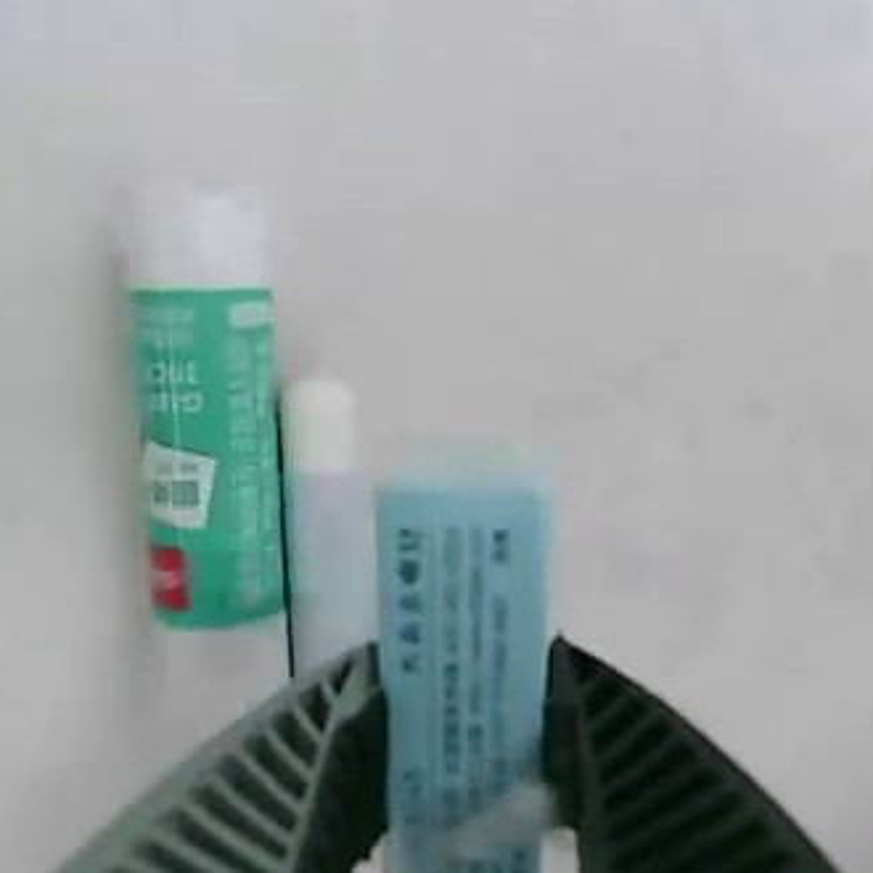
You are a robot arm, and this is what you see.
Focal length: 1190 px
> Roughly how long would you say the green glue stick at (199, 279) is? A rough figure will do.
6 centimeters
